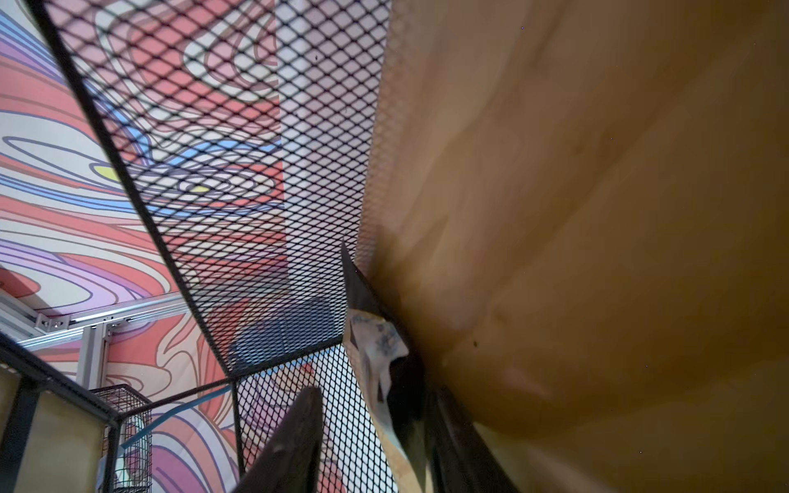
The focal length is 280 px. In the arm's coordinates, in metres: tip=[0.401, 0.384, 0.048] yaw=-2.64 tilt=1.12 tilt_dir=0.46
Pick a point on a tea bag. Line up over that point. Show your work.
Tea bag: at (375, 354)
Where the gripper would land: (385, 404)
Gap right in the picture: about -0.009 m
Gap up in the picture: about 0.013 m
Picture right, in the arm's axes = (cos(yaw), sin(yaw)) = (cos(-2.64), sin(-2.64)) = (-0.877, -0.481)
Picture up, in the arm's axes = (-sin(yaw), cos(yaw)) = (0.481, -0.877)
Move = gap right * picture right + gap up * picture up = -0.009 * (-0.877, -0.481) + 0.013 * (0.481, -0.877) = (0.014, -0.007) m
Target = tip + move = (0.401, 0.384) + (0.014, -0.007) = (0.415, 0.377) m
Distance to move = sqrt(0.014^2 + (-0.007)^2) = 0.016 m
Lined up already (within 0.02 m)? 0.016 < 0.02, so yes
